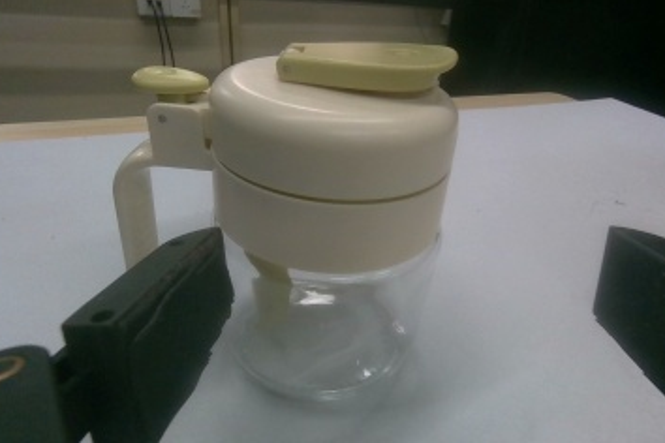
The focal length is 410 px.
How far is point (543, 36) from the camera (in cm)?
119.5
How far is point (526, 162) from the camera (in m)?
0.395
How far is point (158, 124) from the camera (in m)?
0.123
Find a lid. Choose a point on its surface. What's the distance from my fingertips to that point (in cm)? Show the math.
Where the fingertips would meet: at (404, 245), depth ~ 11.4 cm
Lid: at (322, 143), depth ~ 10.5 cm
Forward = object depth - fingertip depth = 10.5 - 11.4 = -0.9 cm
Right of the fingertips ~ -2.2 cm
Down from the fingertips ~ -2.7 cm
Distance = sqrt(forward**2 + right**2 + down**2) = sqrt((-0.9)**2 + (-2.2)**2 + (-2.7)**2) = 3.6 cm
